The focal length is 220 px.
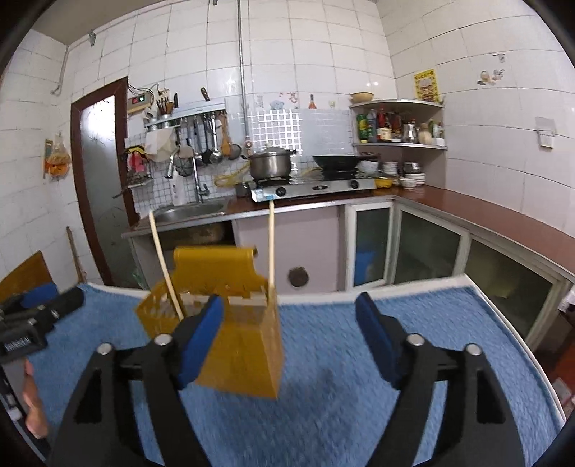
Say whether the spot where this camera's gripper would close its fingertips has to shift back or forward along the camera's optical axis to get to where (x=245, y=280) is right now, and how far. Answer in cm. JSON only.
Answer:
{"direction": "forward", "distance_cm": 11.7}

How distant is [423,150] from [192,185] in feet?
5.938

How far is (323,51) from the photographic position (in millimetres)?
1310

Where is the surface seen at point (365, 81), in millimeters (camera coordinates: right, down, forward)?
(659, -1317, 1456)

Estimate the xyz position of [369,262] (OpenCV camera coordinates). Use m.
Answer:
(0.515, 0.163, 1.322)

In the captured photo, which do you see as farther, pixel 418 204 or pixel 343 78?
pixel 343 78

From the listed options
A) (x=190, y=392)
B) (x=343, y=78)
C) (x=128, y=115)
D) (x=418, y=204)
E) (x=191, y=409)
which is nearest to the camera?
(x=191, y=409)

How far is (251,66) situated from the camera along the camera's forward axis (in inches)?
49.51

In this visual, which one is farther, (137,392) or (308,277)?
(308,277)

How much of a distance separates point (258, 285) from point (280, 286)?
1.071 m

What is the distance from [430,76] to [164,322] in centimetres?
200.8

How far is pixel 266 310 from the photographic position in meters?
0.197

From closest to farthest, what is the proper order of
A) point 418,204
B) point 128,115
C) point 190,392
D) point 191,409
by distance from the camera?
1. point 191,409
2. point 190,392
3. point 418,204
4. point 128,115

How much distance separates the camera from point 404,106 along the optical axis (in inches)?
49.83

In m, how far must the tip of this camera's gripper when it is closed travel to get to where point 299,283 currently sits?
1.197

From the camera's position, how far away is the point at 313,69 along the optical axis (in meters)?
1.354

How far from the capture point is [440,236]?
2.888 ft

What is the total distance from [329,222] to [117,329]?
1095 millimetres

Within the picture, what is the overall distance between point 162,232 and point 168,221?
0.282 ft

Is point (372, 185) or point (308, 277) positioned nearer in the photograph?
point (372, 185)

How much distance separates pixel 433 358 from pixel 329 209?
3.776ft

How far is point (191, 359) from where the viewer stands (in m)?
0.070

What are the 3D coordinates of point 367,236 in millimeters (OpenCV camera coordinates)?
(466, 5, 1245)

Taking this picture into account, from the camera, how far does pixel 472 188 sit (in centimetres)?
107.2

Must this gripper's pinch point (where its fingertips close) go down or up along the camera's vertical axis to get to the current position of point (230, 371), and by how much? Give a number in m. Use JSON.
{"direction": "down", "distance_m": 0.111}

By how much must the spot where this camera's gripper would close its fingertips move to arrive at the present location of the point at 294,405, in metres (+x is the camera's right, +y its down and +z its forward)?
(0.007, 0.165, 0.078)

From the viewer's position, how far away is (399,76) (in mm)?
1421
